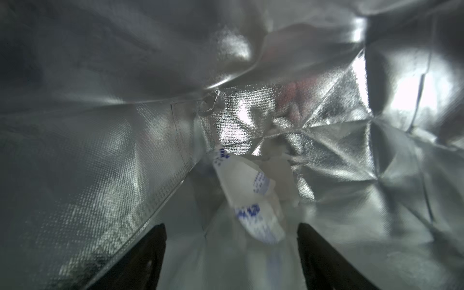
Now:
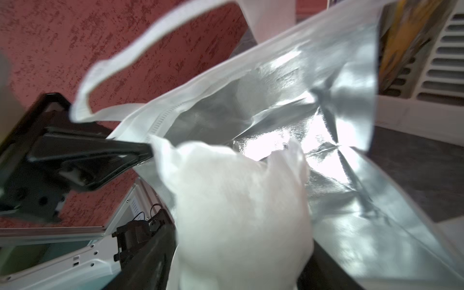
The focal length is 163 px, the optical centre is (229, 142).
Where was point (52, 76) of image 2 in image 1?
out of view
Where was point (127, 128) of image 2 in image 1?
moved
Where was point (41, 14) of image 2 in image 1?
out of view
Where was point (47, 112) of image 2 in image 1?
moved
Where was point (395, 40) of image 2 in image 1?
out of view
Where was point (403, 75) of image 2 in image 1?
out of view
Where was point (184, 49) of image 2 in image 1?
out of view
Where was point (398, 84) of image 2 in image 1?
out of view
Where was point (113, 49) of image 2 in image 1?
out of view
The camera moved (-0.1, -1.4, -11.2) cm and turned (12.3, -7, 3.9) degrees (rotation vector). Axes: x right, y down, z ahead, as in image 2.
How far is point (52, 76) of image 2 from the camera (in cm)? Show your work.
Same point in image 1: out of view, so can't triangulate
Estimated depth ≈ 39.0 cm
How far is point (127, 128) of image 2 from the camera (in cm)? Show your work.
Same point in image 1: it moved, so can't triangulate
Estimated depth ≈ 13.8 cm
